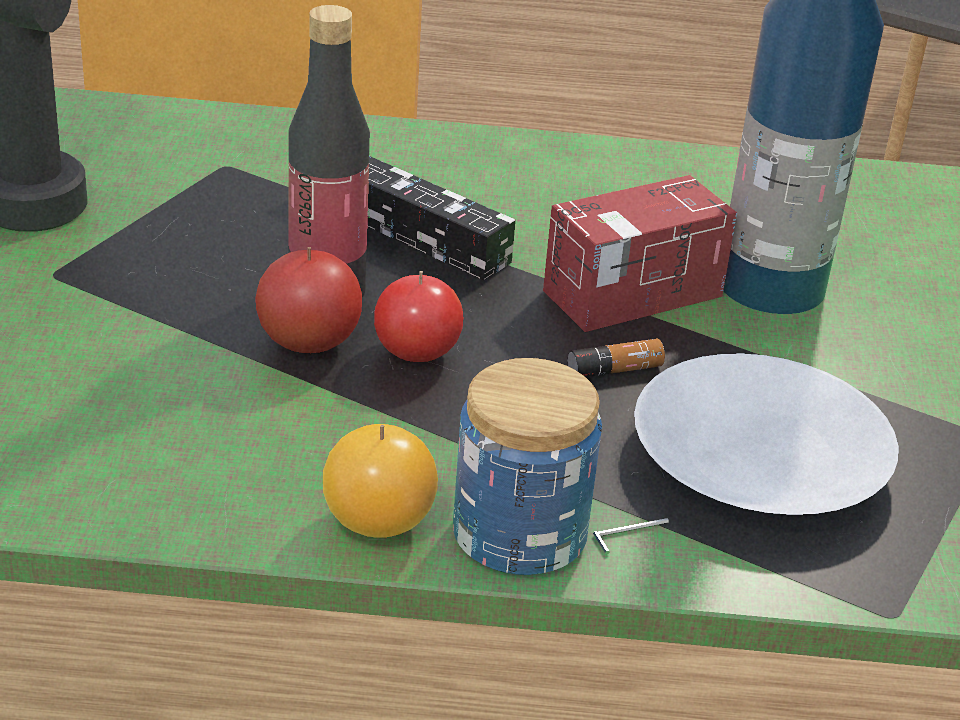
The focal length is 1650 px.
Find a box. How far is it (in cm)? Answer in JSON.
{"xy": [438, 221], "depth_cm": 132.6}
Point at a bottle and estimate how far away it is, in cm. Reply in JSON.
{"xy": [330, 150], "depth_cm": 119.7}
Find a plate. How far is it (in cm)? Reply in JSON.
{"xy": [766, 434], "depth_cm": 117.3}
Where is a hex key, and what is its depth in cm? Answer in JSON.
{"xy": [625, 529], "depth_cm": 108.1}
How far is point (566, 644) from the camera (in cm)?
201.9
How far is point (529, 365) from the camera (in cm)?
103.3
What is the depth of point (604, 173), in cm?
148.7
